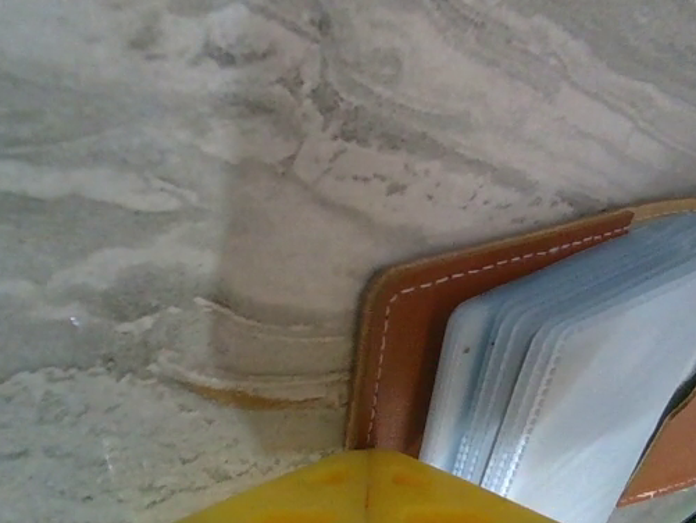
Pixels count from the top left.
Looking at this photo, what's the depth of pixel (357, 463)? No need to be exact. 3 inches
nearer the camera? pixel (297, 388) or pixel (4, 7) pixel (4, 7)
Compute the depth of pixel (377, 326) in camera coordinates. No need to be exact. 3 inches
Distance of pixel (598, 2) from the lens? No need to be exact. 3 inches
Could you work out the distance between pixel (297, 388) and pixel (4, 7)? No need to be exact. 2 inches
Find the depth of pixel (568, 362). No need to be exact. 3 inches
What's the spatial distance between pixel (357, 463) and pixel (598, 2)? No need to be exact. 3 inches
